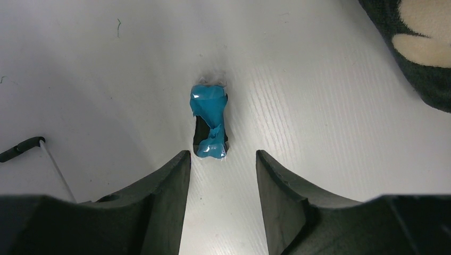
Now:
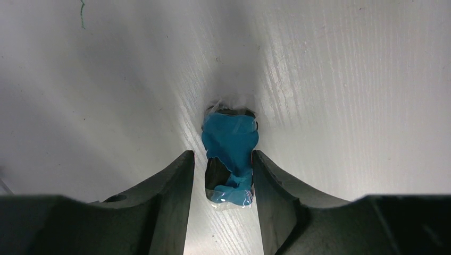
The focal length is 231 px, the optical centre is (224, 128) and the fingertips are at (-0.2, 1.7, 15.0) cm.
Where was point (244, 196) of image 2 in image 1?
[221, 149]
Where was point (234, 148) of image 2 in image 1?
[211, 109]
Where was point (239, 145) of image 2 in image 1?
[214, 107]
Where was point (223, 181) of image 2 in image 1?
[205, 136]
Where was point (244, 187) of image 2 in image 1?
[219, 139]
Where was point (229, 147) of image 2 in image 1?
[207, 109]
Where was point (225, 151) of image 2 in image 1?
[205, 112]
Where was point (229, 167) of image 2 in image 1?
[209, 123]
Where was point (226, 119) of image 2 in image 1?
[205, 89]
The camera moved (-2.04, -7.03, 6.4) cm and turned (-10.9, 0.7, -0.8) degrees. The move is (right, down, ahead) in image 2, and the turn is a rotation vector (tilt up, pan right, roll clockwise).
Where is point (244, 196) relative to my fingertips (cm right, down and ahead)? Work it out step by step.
Match in image 1: (221, 149)
Lens distortion: small
Corrected for the turn = (221, 149) rotated by (10.9, -0.7, 0.8) degrees = (218, 105)
Shift in y = 105 - 196 = -91 px
Pixels from centre = 105 - 128 = -23 px
Depth = (focal length * move down - pixels from centre * move ahead) / shift = (231 * (-7.03) - (-23) * 6.4) / (-91) = (-1623.93 - (-147.2)) / (-91) = -1476.73 / (-91) = 16.2 cm
Right of the camera = (x - centre x) * depth / focal length = (244 - 224) * 16.2 / 231 = 1.4 cm
Down from the camera = (y - centre y) * depth / focal length = (196 - 128) * 16.2 / 231 = 4.8 cm
From the fingertips = (right, down, depth) - fingertips = (1.4, 4.8, 16.2) - (-0.2, 1.7, 15.0) = (1.6, 3.1, 1.2) cm
Between the fingers? no
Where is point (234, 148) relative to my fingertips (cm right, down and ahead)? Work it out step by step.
Match in image 1: (211, 109)
Lens distortion: small
Corrected for the turn = (211, 109) rotated by (10.9, -0.7, 0.8) degrees = (208, 63)
Shift in y = 63 - 148 = -85 px
Pixels from centre = 63 - 128 = -65 px
Depth = (focal length * move down - pixels from centre * move ahead) / shift = (231 * (-7.03) - (-65) * 6.4) / (-85) = (-1623.93 - (-416)) / (-85) = -1207.93 / (-85) = 14.2 cm
Right of the camera = (x - centre x) * depth / focal length = (234 - 224) * 14.2 / 231 = 0.6 cm
Down from the camera = (y - centre y) * depth / focal length = (148 - 128) * 14.2 / 231 = 1.2 cm
From the fingertips = (right, down, depth) - fingertips = (0.6, 1.2, 14.2) - (-0.2, 1.7, 15.0) = (0.8, -0.5, -0.8) cm
Between the fingers? yes
